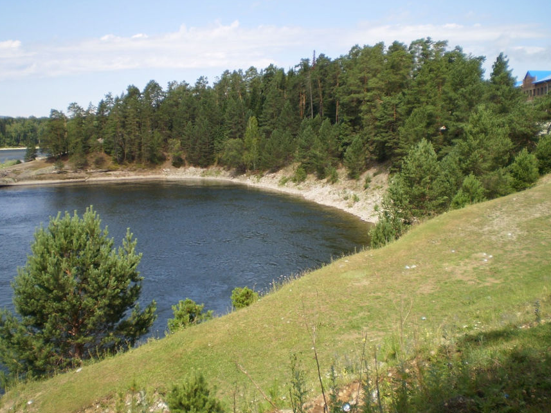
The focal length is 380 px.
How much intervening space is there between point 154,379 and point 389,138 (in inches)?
2024

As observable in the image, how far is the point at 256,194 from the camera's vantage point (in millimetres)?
71696

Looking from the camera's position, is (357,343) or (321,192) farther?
(321,192)

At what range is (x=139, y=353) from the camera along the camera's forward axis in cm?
1334

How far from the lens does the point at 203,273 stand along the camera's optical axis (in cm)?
3114

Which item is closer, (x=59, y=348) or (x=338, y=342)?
(x=338, y=342)

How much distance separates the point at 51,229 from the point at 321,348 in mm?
12990

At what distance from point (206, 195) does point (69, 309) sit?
5525 centimetres

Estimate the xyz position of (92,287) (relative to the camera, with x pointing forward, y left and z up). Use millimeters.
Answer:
(16613, 7974, -3539)

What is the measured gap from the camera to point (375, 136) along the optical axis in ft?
199

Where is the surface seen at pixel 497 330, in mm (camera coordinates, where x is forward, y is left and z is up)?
(9150, -5321, -2961)

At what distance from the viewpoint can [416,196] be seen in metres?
29.3

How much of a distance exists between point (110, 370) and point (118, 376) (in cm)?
73

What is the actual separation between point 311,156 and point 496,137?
41.7m

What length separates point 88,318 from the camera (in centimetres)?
1670

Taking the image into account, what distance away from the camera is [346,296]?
15.6 metres

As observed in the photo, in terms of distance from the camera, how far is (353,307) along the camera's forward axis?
47.4 feet

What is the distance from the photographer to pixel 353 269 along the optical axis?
61.0ft

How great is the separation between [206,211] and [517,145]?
39.6 meters

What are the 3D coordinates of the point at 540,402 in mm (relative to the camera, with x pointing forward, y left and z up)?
(5175, -3587, -2651)

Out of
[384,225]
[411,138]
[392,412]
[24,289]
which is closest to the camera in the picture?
[392,412]

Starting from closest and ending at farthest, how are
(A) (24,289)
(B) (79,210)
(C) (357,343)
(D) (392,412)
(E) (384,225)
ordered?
(D) (392,412) < (C) (357,343) < (A) (24,289) < (E) (384,225) < (B) (79,210)

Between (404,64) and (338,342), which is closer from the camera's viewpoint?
(338,342)
